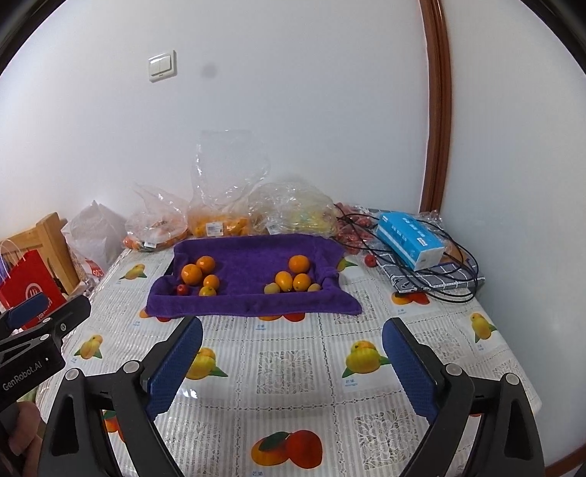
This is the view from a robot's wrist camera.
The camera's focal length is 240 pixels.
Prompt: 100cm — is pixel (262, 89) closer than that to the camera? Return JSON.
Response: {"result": true}

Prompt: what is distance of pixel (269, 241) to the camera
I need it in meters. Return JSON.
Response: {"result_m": 0.552}

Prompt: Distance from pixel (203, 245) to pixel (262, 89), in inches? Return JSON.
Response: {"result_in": 17.3}

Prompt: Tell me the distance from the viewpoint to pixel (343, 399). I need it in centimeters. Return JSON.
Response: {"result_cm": 24.6}

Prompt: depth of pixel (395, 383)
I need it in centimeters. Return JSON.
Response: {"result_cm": 25.6}

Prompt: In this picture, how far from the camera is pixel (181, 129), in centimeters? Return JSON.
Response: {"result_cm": 58.0}

